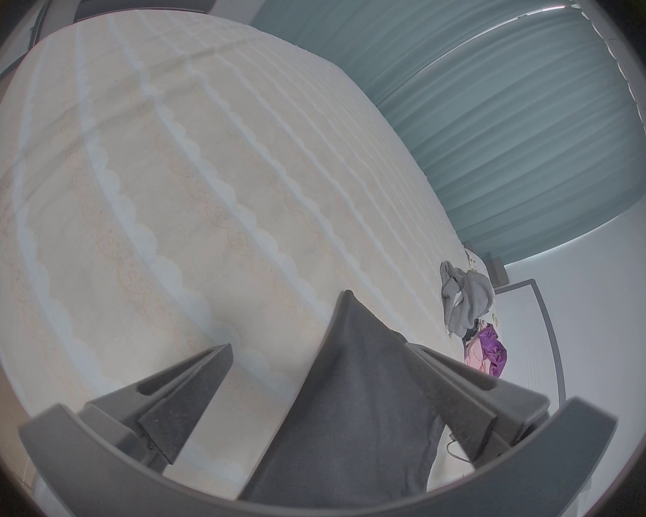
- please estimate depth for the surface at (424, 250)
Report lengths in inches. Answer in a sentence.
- The surface at (424, 250) sits about 17.0 inches away.
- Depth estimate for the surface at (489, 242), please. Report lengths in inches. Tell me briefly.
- 50.3 inches, roughly.
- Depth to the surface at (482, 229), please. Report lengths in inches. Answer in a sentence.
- It's 49.2 inches away.
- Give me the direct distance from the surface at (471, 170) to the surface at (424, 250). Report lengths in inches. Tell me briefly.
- approx 47.5 inches
